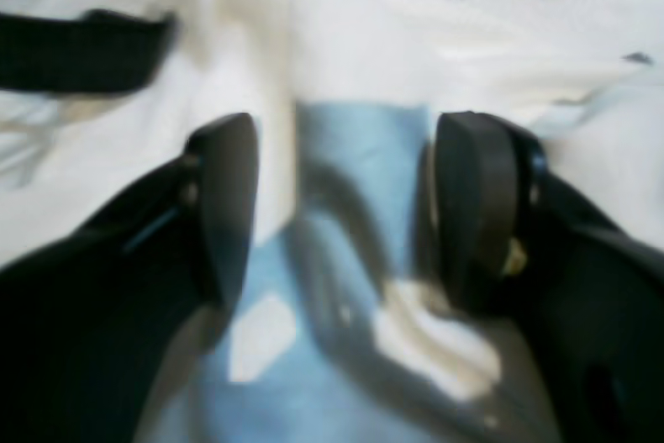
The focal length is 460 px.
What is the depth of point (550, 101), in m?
0.131
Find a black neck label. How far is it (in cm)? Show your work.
Position in the image: (71, 52)
Edges: (73, 93), (74, 19)
Size in the image = √((74 − 73)² + (93 − 19)²) = 74 px
True size ≈ 2.6 cm
Depth = focal length × true size ÷ size in the image = 460 × 2.6 ÷ 74 = 16.2 cm
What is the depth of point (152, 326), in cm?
7.8
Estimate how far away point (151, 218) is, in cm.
7.6
